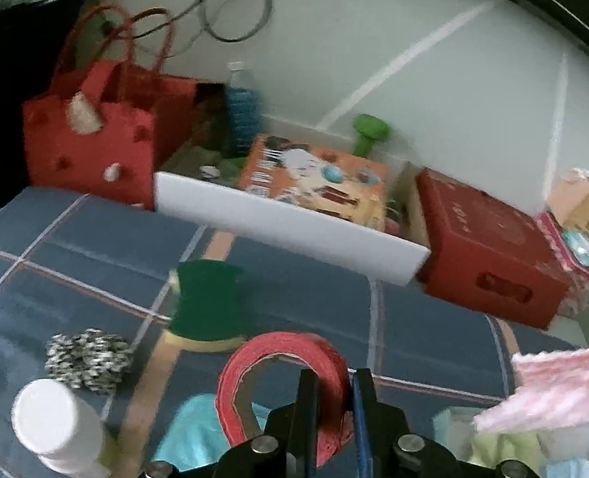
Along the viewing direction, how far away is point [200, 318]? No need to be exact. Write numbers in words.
Three hundred millimetres.

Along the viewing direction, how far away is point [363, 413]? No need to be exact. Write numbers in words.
Eighty-one millimetres.

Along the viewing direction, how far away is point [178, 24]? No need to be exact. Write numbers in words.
Five hundred sixty-one millimetres.

